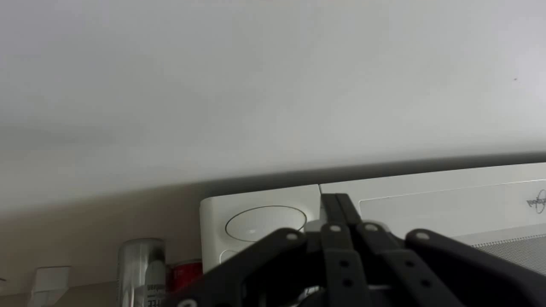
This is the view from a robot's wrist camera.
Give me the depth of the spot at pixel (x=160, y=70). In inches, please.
5.8
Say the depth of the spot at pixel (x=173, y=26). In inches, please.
4.9
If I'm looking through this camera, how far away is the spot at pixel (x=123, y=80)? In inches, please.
5.8
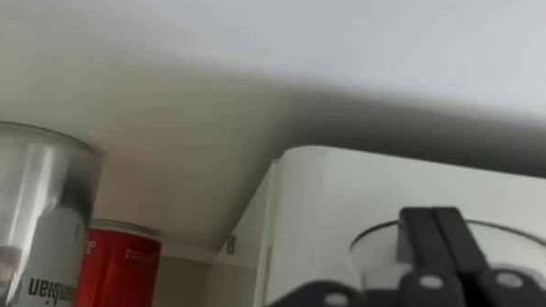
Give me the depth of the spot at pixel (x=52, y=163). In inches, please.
10.3
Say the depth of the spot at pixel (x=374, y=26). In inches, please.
5.7
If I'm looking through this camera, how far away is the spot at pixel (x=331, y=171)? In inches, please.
7.3
